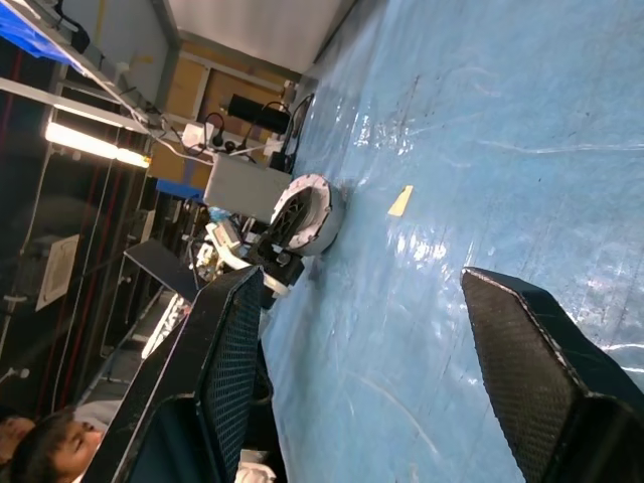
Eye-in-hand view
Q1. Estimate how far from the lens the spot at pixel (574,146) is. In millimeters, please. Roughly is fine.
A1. ~160 millimetres

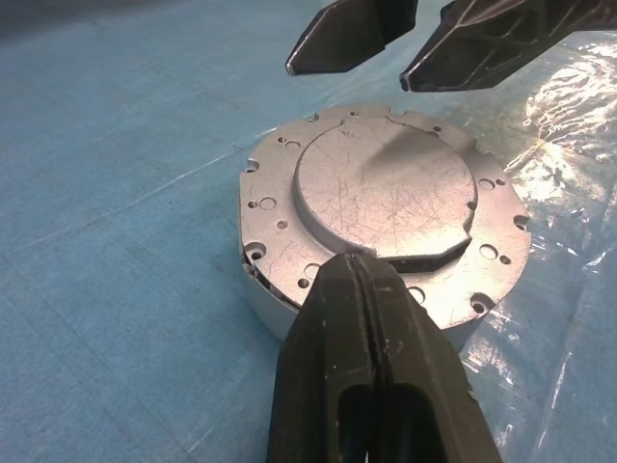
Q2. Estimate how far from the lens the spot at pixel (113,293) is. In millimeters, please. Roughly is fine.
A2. ~144 millimetres

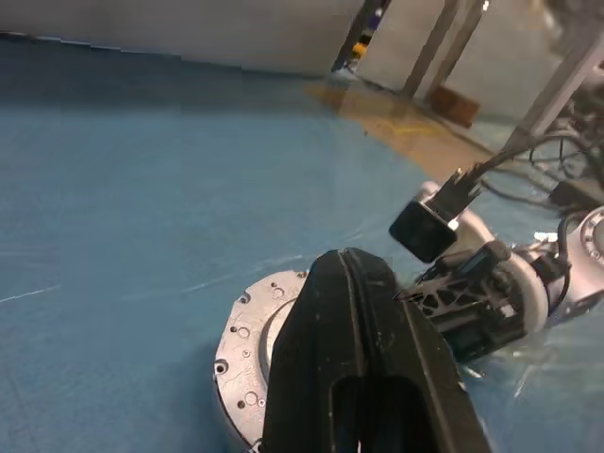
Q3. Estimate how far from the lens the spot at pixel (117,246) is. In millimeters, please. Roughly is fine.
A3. ~244 millimetres

